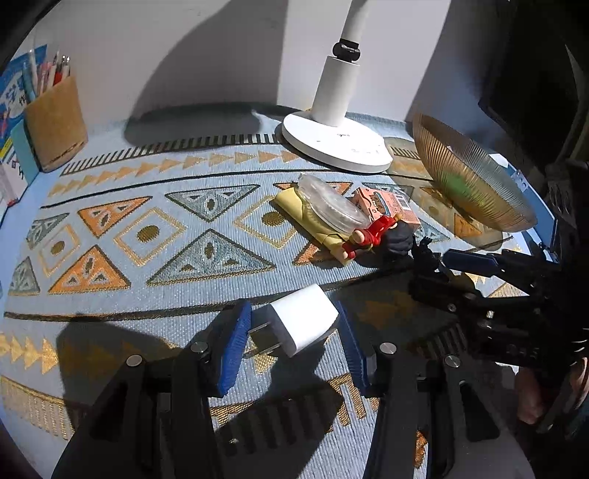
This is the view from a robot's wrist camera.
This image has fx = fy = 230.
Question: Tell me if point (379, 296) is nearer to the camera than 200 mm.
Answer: Yep

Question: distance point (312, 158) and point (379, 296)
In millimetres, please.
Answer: 171 mm

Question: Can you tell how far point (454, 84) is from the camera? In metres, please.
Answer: 0.298 m

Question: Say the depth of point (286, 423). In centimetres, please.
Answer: 9.1 cm

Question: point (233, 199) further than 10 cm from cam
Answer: Yep

